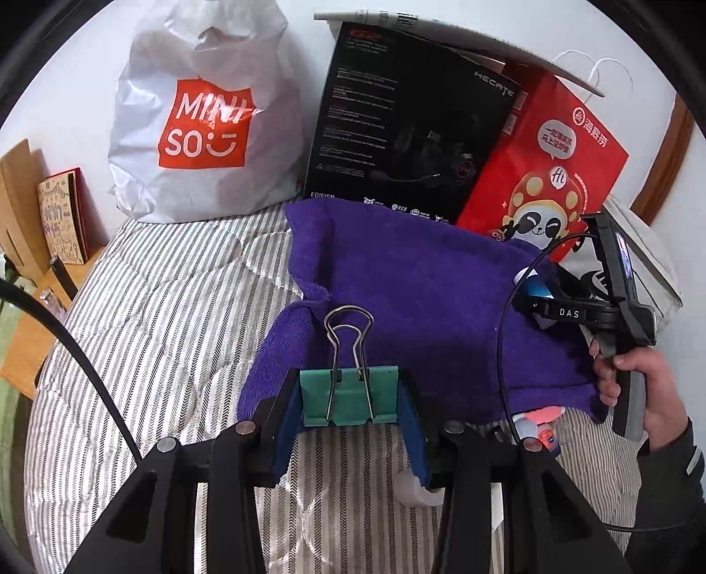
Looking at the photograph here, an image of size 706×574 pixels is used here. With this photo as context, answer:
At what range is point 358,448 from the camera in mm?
163

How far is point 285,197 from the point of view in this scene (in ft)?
0.998

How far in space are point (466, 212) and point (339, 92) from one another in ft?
0.724

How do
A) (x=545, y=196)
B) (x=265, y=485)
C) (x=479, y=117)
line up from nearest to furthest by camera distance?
(x=265, y=485)
(x=479, y=117)
(x=545, y=196)

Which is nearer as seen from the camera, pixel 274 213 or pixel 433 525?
pixel 433 525

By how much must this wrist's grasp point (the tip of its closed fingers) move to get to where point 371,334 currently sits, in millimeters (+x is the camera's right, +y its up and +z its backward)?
(18, 12, -86)

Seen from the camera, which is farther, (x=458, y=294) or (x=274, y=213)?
(x=274, y=213)

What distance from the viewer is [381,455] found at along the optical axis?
0.162 m

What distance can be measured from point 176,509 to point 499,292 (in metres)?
0.345

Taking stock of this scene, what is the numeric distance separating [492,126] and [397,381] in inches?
12.01

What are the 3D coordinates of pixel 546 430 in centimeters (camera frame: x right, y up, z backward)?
(17.6, -11.0, -17.4)

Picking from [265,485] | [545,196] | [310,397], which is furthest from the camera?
[545,196]

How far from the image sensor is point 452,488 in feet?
0.167

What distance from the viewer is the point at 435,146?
0.848 feet

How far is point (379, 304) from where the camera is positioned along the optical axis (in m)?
0.237

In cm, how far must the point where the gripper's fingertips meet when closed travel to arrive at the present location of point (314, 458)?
6.9

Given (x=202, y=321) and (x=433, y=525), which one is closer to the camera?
(x=433, y=525)

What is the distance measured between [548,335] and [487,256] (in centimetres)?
12.9

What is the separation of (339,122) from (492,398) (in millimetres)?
306

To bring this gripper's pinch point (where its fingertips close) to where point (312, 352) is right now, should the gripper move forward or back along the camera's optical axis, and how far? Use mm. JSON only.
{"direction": "forward", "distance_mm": 30}

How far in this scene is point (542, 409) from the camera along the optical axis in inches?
7.57

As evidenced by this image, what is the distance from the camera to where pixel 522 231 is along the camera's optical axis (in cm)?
31.7

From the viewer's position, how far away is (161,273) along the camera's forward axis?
21.0cm

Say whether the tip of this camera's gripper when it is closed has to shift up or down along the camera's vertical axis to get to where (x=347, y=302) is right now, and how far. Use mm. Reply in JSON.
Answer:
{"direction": "up", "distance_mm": 38}

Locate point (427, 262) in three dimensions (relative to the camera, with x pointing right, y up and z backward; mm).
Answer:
(88, 50, -291)

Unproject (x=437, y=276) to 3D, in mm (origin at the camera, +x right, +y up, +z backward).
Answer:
(96, 33, -280)

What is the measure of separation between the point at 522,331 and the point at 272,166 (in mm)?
326
